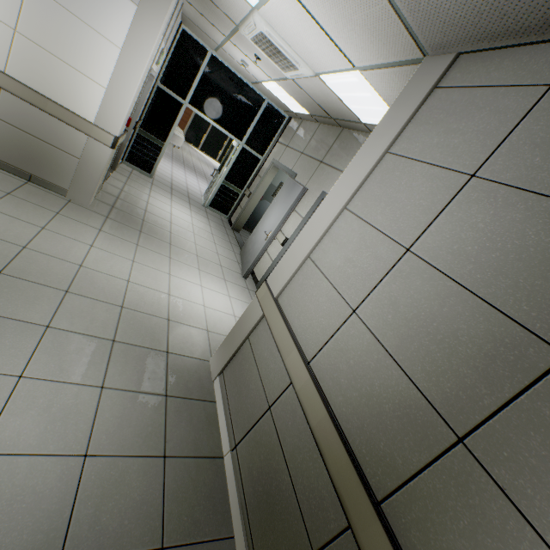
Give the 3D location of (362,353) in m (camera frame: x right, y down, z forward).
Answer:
(0.50, 0.45, 1.59)

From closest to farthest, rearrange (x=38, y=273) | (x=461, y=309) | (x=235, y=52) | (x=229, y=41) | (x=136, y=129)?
(x=461, y=309), (x=38, y=273), (x=229, y=41), (x=235, y=52), (x=136, y=129)

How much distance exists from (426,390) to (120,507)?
6.04 feet

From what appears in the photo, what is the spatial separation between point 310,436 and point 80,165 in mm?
4467

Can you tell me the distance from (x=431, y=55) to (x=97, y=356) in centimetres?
346

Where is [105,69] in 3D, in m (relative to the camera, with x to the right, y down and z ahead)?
(-2.13, -2.58, 3.44)

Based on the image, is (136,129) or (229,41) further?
(136,129)

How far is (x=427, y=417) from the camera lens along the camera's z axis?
47.9 inches

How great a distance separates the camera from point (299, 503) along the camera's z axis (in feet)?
5.13

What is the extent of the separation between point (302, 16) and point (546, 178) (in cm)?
264

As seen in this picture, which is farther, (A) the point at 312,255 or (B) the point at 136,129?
(B) the point at 136,129

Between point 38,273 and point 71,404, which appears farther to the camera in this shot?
point 38,273

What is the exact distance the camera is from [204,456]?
7.02ft

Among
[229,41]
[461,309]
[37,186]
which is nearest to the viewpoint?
[461,309]

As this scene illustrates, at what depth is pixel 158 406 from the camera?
2258 millimetres

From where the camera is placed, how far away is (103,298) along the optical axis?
286cm

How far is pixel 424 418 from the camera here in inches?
48.1

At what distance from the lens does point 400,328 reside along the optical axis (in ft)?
4.81

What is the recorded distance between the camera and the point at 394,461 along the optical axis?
125 centimetres

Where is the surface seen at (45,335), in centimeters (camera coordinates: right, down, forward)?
(-182, 48, 219)

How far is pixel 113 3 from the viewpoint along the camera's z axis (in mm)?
3172

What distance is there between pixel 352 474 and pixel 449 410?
56 centimetres

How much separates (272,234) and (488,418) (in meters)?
4.29
